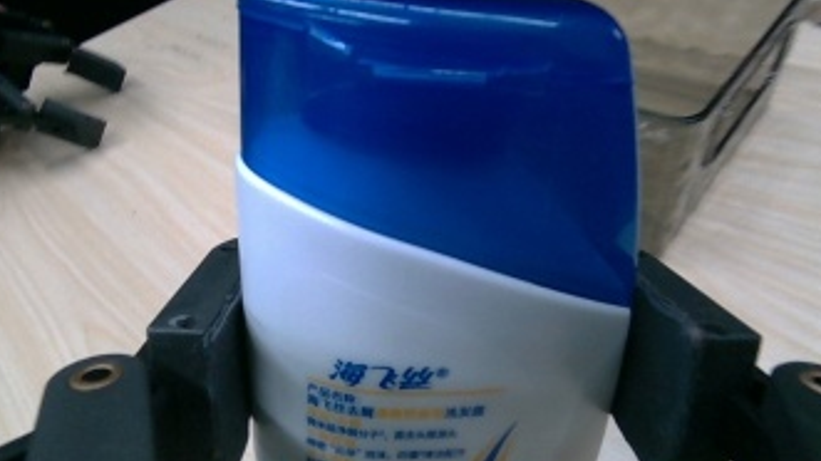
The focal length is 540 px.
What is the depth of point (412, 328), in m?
0.066
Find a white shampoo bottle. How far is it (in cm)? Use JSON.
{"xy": [430, 306], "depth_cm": 6.5}
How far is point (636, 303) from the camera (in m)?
0.079
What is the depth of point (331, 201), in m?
0.064
